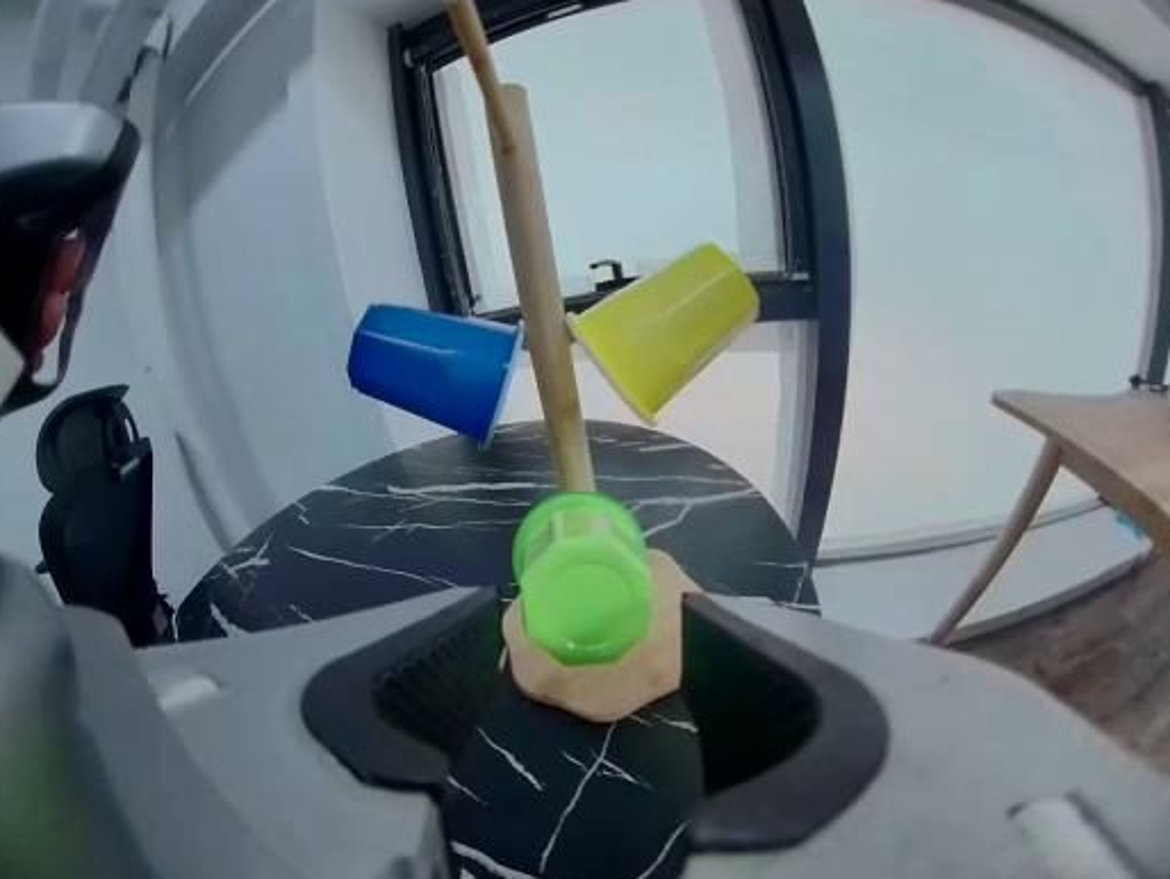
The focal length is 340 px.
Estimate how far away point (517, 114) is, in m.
0.122
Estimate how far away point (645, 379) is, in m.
0.148
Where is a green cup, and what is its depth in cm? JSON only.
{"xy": [581, 577], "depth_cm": 11.1}
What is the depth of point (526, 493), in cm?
45.5
